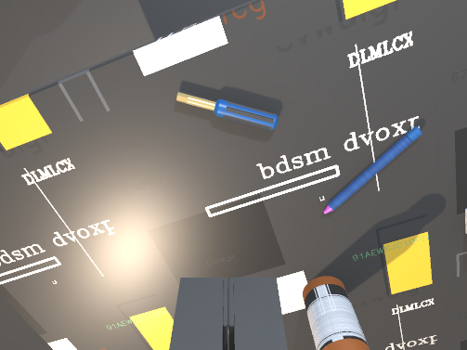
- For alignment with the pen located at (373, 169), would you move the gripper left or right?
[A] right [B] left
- A
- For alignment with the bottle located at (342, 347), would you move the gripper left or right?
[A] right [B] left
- A
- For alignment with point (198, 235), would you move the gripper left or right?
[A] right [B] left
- B
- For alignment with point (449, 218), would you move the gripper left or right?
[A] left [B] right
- B
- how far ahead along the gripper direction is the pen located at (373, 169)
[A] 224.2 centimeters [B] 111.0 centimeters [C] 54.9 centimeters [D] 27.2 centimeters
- D
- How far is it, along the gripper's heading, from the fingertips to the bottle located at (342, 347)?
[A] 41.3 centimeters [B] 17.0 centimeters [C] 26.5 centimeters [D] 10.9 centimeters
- B
